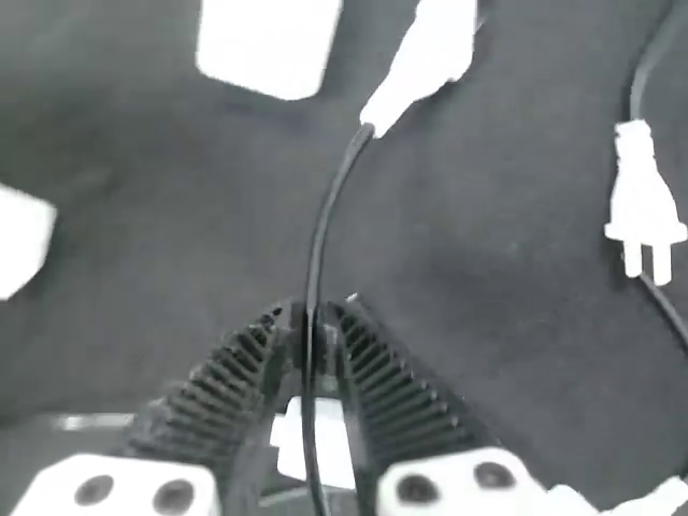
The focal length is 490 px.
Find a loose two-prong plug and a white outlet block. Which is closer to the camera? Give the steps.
Loose two-prong plug: pixel (646, 215), depth ~ 16.5 cm
White outlet block: pixel (270, 42), depth ~ 13.9 cm
Depths: 13.9 < 16.5
Closer: white outlet block
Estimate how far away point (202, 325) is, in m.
0.197
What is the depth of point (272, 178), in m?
0.172
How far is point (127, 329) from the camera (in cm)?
19.7
